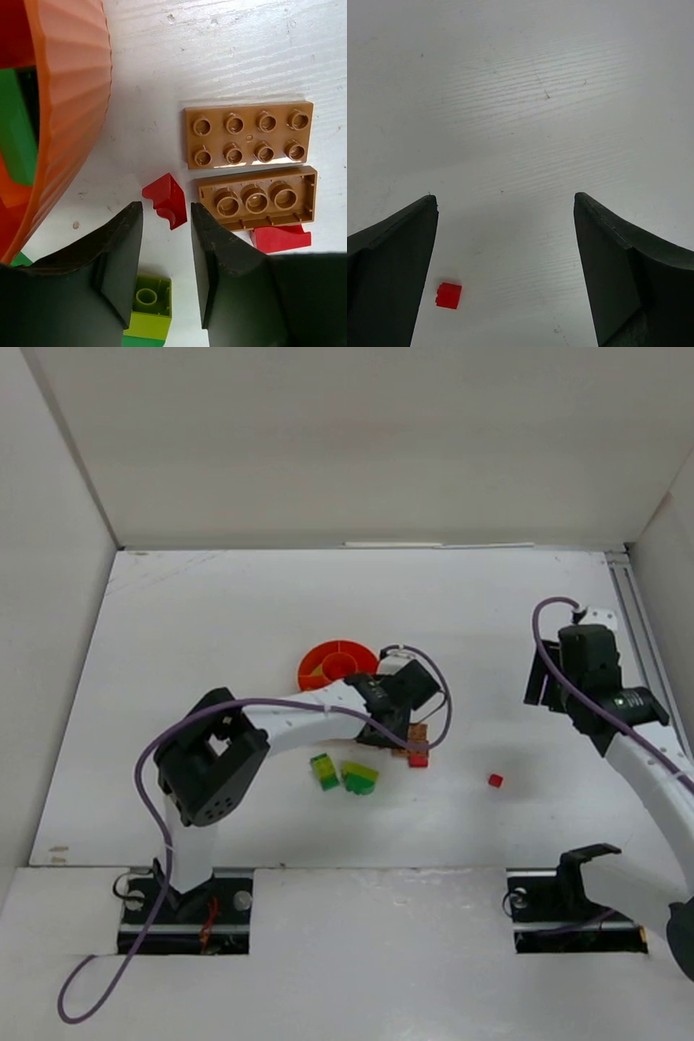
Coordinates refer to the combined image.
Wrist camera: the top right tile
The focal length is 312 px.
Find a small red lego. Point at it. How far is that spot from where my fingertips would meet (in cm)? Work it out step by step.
Where the fingertips would meet: pixel (505, 200), depth: about 14.9 cm
Small red lego: pixel (448, 294), depth: about 28.7 cm
Ahead = object depth - fingertip depth = 28.7 - 14.9 = 13.8 cm
Right of the fingertips: about -5.7 cm
Down from the fingertips: about 10.5 cm
Total distance = sqrt(ahead^2 + right^2 + down^2) = sqrt(13.8^2 + (-5.7)^2 + 10.5^2) = 18.3 cm
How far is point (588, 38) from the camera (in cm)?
29.3
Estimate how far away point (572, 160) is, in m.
0.297
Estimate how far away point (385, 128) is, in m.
0.291
